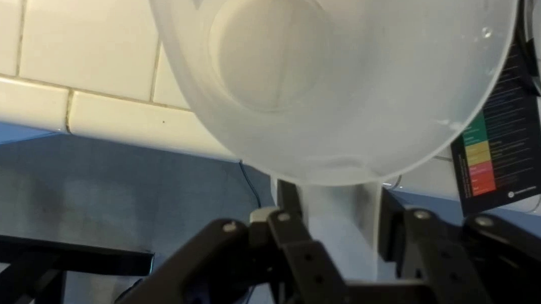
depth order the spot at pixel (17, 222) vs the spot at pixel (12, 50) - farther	the spot at pixel (17, 222)
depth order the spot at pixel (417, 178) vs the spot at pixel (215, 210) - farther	the spot at pixel (215, 210)
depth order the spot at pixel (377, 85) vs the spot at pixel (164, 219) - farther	the spot at pixel (164, 219)
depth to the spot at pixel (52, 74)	310 millimeters
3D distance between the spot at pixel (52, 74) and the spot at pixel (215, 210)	1048 millimeters
